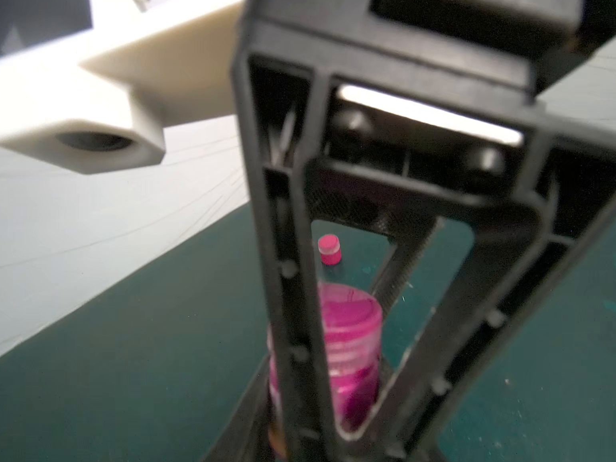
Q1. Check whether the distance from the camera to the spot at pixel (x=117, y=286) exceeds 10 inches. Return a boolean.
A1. true

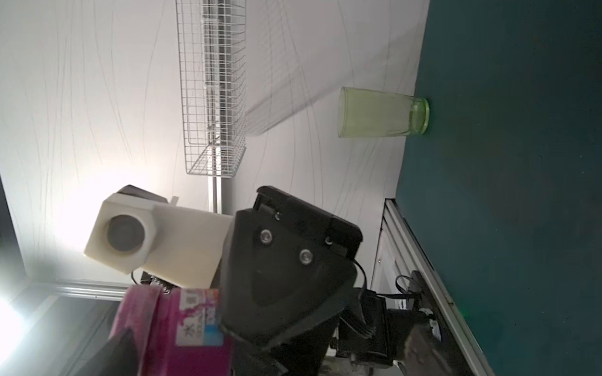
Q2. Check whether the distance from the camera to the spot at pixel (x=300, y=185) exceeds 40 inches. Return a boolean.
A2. false

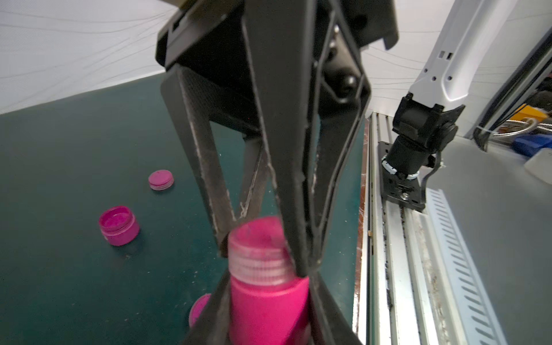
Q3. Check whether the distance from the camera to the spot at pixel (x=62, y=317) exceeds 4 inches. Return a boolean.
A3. true

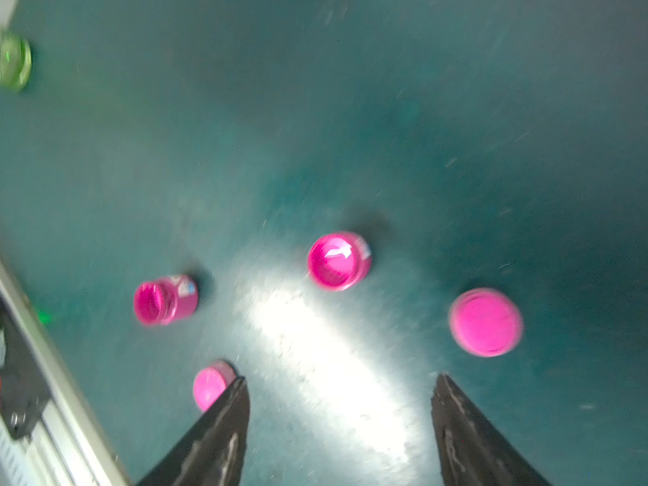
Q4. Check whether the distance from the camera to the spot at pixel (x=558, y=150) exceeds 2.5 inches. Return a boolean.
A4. true

